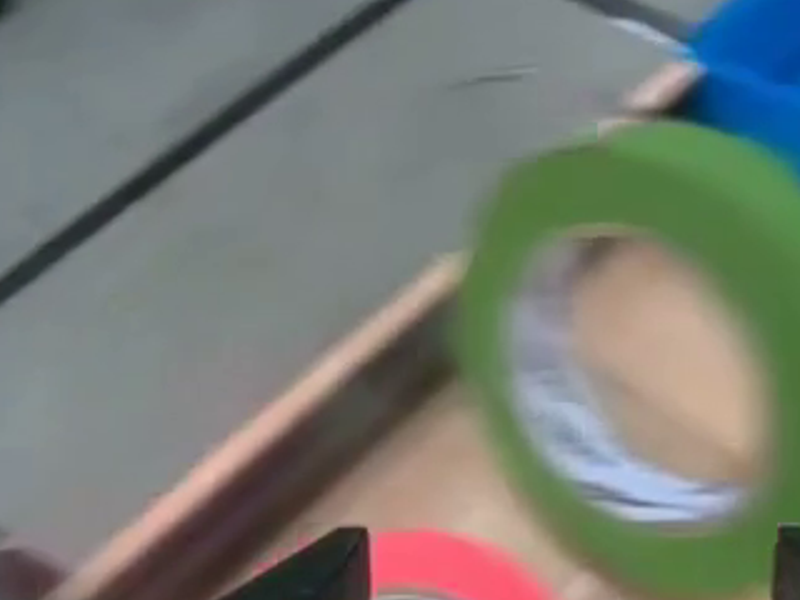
**am I lined up on the roll at pixel <666, 183> to within 2.3 centimetres
True or false?**
False.

**Is the gripper going to be short of the roll at pixel <666, 183> even after moving 4 centimetres in the direction it points? True or false?**
True.

